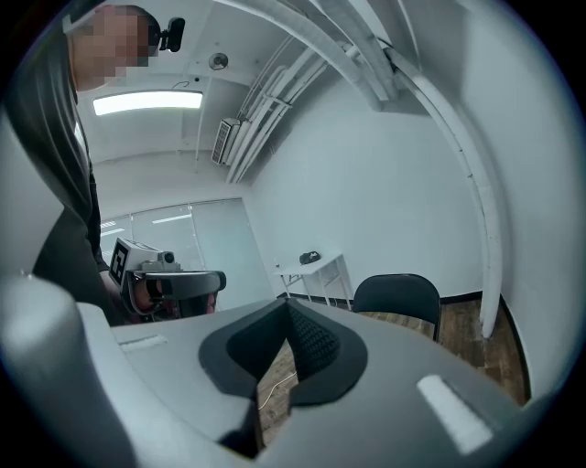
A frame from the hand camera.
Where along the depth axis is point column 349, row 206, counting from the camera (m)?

1.56

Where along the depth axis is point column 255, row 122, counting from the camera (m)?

1.68

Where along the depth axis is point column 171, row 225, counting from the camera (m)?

2.14

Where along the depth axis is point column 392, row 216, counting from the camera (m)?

1.21

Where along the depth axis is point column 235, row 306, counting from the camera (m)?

2.45

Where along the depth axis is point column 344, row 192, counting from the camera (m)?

1.56

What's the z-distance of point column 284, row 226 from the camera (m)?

2.56

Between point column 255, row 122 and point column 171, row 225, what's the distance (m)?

2.31

